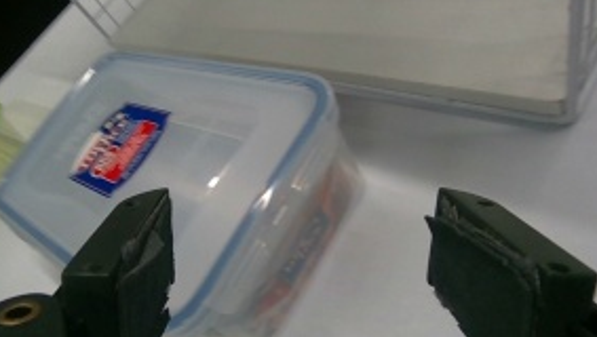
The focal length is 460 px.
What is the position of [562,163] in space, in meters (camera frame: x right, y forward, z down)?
(0.114, 0.207, -0.002)

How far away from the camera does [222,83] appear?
220 millimetres

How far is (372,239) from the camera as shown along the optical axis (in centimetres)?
22.1

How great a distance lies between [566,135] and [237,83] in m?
0.149

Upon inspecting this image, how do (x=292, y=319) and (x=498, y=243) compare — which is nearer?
(x=498, y=243)

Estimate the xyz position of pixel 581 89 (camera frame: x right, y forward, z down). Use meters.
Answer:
(0.123, 0.212, -0.034)

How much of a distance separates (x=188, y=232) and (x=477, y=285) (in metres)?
0.116

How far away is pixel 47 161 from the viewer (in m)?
0.247

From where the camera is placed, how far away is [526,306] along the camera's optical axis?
0.071 m

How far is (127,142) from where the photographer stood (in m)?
0.221

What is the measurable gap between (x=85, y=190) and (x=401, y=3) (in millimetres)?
211

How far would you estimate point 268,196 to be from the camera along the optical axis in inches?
6.66

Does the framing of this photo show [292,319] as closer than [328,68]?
Yes

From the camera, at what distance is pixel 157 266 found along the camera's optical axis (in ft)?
0.291

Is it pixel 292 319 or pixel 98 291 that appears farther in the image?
pixel 292 319

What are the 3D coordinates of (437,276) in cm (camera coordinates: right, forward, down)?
(2.9, 9.8, 2.3)

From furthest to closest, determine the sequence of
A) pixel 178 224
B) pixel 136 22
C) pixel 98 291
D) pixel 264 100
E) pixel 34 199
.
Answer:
pixel 136 22
pixel 34 199
pixel 264 100
pixel 178 224
pixel 98 291

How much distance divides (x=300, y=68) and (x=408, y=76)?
2.88 inches

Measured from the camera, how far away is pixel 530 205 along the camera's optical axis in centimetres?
20.2

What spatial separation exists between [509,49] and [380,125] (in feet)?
0.233

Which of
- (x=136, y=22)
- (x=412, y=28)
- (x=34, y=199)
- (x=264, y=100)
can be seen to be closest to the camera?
(x=264, y=100)

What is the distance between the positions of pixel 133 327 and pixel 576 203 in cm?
18.5

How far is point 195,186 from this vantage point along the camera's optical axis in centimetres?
18.5
